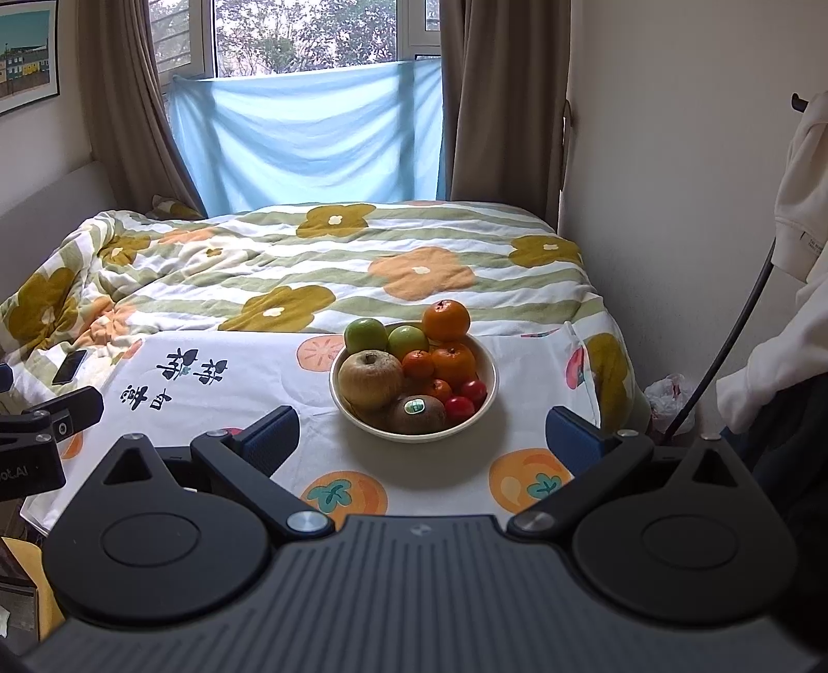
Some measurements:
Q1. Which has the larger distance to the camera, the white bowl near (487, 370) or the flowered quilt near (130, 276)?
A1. It would be the flowered quilt.

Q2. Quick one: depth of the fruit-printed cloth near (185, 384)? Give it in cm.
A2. It's 46.5 centimetres away.

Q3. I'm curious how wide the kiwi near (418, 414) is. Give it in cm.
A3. The kiwi near (418, 414): about 4.1 centimetres.

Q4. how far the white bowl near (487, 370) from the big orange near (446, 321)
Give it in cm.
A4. Around 7.8 centimetres, point to point.

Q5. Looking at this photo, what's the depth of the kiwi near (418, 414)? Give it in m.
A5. About 0.383 metres.

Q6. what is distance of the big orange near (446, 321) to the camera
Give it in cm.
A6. I'd estimate 46.6 centimetres.

